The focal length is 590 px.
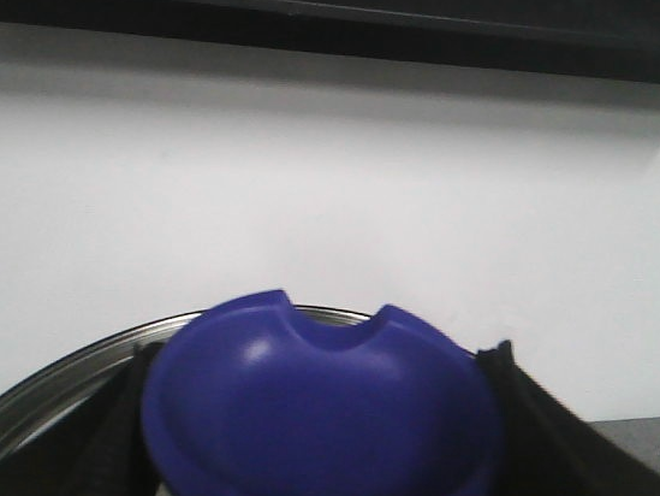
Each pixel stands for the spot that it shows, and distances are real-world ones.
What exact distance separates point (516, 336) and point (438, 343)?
0.388 meters

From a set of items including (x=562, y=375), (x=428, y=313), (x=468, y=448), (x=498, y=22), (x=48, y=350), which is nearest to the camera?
(x=468, y=448)

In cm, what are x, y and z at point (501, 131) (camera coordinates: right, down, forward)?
(11.7, -7.9, 40.0)

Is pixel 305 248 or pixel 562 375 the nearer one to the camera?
pixel 305 248

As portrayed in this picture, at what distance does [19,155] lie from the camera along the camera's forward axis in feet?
1.093

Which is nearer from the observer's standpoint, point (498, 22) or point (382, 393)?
point (382, 393)

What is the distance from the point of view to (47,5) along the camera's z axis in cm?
24.8

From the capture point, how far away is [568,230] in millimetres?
447

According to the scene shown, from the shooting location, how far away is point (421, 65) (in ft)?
1.204

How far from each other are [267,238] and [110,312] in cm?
11.2

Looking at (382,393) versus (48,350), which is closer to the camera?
(382,393)

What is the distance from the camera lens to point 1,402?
21.0cm

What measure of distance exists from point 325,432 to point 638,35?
0.318m

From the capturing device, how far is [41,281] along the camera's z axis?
369 mm

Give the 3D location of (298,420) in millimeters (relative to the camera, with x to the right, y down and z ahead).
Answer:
(-6, 31, 108)

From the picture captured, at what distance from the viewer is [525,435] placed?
92 mm

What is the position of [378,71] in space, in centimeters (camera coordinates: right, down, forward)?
(3.0, -10.9, 36.2)

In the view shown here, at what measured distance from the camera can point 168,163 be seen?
0.356m

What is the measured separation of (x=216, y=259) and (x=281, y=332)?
28.3 cm

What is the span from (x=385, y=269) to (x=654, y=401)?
30.6 centimetres

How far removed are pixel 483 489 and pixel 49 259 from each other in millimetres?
336

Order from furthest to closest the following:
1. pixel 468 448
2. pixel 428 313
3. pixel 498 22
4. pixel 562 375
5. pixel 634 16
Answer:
pixel 562 375 > pixel 428 313 > pixel 634 16 > pixel 498 22 > pixel 468 448

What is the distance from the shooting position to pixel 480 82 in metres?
0.381
